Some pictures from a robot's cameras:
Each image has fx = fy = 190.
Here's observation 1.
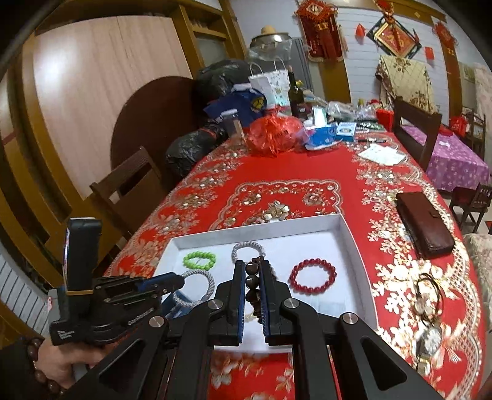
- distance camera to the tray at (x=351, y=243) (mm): 261
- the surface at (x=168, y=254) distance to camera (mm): 357
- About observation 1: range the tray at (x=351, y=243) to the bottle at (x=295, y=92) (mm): 792
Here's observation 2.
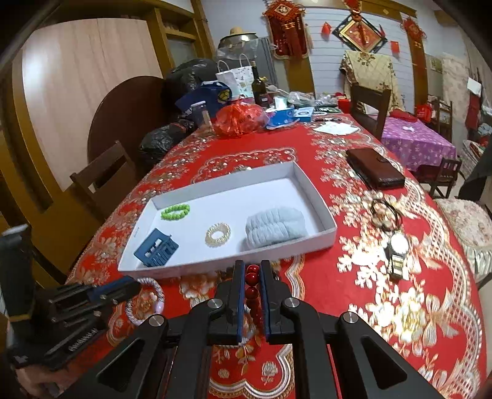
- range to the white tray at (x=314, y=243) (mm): 230
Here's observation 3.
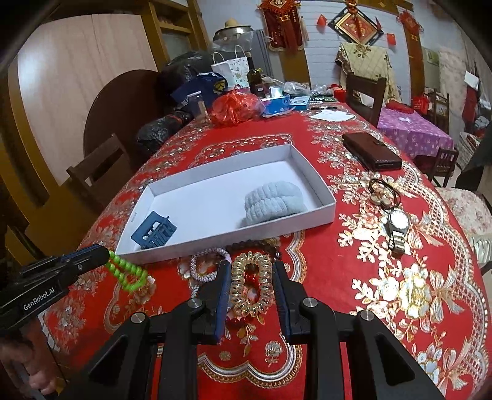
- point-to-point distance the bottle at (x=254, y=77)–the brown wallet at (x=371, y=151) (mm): 798
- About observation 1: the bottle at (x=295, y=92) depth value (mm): 733
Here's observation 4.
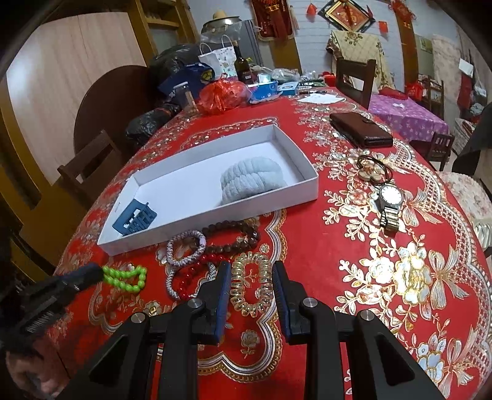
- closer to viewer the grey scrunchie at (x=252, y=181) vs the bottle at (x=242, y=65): grey scrunchie
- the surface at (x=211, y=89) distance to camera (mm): 644
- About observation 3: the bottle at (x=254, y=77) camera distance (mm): 795
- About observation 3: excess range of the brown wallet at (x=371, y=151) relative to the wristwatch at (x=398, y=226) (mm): 129
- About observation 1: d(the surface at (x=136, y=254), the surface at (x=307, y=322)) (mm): 481
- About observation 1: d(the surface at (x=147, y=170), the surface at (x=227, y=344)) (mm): 1091
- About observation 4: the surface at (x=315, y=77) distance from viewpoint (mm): 850
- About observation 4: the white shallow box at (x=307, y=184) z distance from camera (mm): 207
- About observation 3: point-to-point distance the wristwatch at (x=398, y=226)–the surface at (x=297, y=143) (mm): 331
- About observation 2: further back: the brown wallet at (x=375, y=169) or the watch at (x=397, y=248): brown wallet
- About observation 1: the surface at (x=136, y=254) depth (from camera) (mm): 427
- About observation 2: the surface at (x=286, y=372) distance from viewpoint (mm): 138
